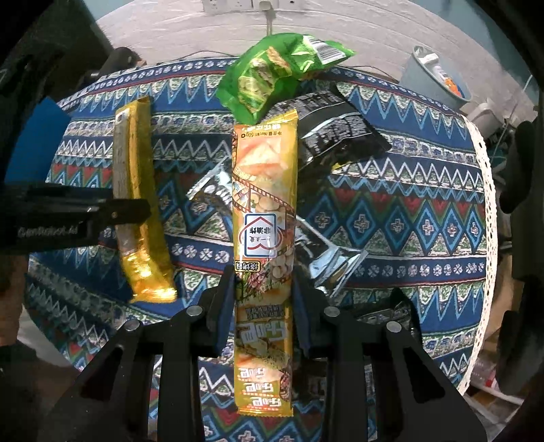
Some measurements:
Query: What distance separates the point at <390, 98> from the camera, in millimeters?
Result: Close to 170 millimeters.
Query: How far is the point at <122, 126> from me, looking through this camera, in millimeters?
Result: Around 164 millimeters.
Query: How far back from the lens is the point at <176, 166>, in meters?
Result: It's about 0.190 meters away.
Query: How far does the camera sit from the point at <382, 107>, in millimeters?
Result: Roughly 175 millimeters from the viewpoint.
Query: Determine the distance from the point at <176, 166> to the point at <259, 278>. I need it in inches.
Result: Estimated: 5.6 inches.
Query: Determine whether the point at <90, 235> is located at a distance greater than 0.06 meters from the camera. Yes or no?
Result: yes
